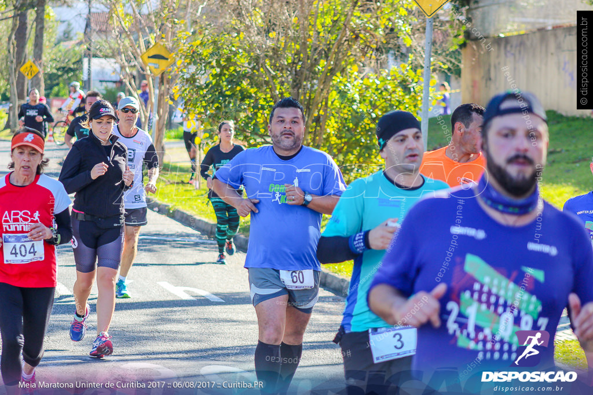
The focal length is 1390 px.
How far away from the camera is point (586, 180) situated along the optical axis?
1015 inches

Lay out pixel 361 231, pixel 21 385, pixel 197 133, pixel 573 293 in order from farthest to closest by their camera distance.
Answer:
pixel 197 133 → pixel 21 385 → pixel 361 231 → pixel 573 293

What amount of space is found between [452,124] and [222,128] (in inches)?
375

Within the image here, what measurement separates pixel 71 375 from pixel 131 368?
55 cm

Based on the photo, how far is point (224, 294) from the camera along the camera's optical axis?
52.6ft

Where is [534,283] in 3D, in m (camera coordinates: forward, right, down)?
(4.36, 0.75, 0.27)

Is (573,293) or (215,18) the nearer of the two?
(573,293)

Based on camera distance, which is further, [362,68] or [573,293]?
[362,68]

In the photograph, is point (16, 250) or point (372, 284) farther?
point (16, 250)

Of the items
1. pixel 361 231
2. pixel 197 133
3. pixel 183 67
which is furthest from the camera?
pixel 197 133

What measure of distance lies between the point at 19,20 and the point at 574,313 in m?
67.3

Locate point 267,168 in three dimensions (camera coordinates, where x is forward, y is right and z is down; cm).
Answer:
(933, -20, -20)

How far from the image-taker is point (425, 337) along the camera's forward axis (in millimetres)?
4515

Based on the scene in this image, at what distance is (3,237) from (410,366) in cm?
383

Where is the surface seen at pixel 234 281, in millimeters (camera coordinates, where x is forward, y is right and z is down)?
(17536, -786, 1060)

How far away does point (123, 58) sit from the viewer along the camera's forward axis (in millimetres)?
39531

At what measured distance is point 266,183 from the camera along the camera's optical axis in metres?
9.23

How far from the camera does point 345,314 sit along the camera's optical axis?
668 centimetres

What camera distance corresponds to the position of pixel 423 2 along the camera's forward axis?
1264 centimetres

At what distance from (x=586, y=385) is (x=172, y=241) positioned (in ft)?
57.2

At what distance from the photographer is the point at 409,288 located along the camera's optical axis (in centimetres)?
458

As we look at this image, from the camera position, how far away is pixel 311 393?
380 inches

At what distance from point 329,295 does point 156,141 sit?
62.5 ft
